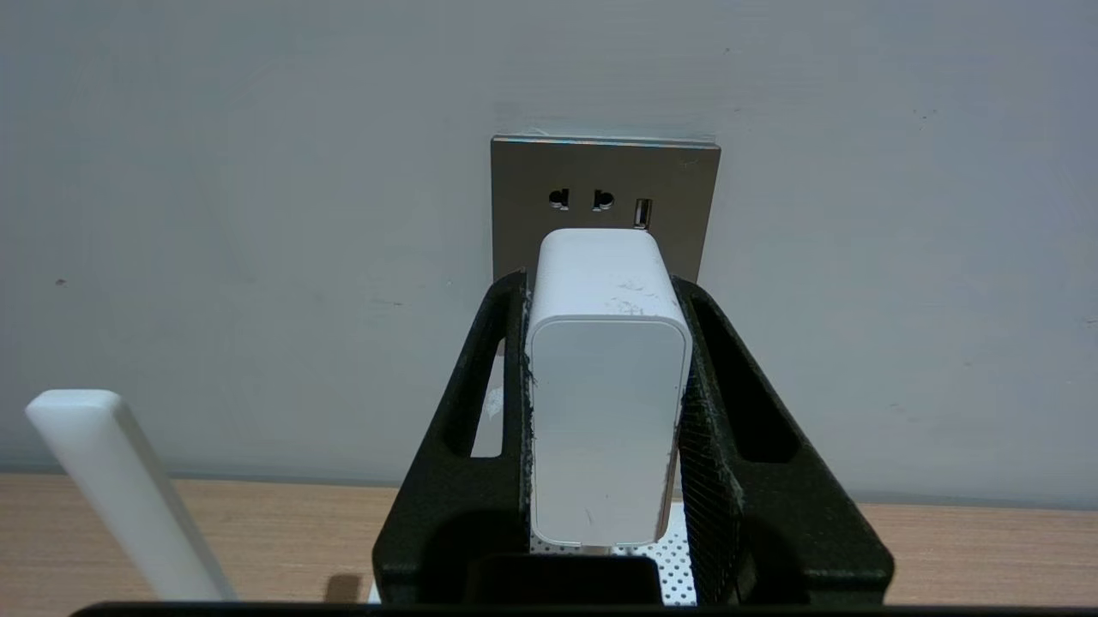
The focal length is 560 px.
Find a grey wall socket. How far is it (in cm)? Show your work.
Position in the image: (606, 183)
Opposite edges: (490, 205), (710, 209)
Apparent size = √((710 − 490)² + (209 − 205)²) = 220 px
Physical size ≈ 8.1 cm
Depth = focal length × physical size / apparent size = 560 × 8.1 / 220 = 20.6 cm
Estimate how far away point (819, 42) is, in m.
0.188
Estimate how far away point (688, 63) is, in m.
0.190
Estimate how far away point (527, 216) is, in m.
0.207
